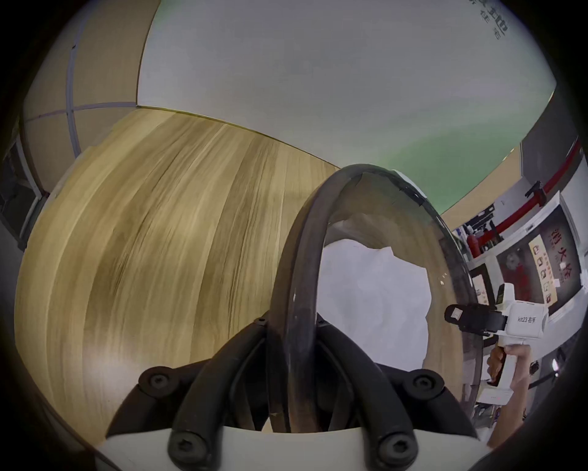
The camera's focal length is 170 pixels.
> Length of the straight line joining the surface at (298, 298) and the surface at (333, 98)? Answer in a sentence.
The straight-line distance between the surface at (298, 298) and the surface at (333, 98) is 40.4cm.
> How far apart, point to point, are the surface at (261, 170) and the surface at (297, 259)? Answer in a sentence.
In the real scene, the surface at (261, 170) and the surface at (297, 259) are separated by 27.5cm, point to point.
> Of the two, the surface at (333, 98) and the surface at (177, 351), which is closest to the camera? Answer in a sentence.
When the surface at (333, 98) and the surface at (177, 351) are compared by distance to the camera, the closer is the surface at (177, 351).
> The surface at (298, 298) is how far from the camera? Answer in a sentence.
The range from the camera to the surface at (298, 298) is 8.0cm.
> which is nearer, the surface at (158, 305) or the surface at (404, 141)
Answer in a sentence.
Between the surface at (158, 305) and the surface at (404, 141), the one more in the foreground is the surface at (158, 305).
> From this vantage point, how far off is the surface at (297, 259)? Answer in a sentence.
In this image, the depth of the surface at (297, 259) is roughly 8.9cm.
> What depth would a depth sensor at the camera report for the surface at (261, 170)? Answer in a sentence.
The camera depth at the surface at (261, 170) is 31.7cm.
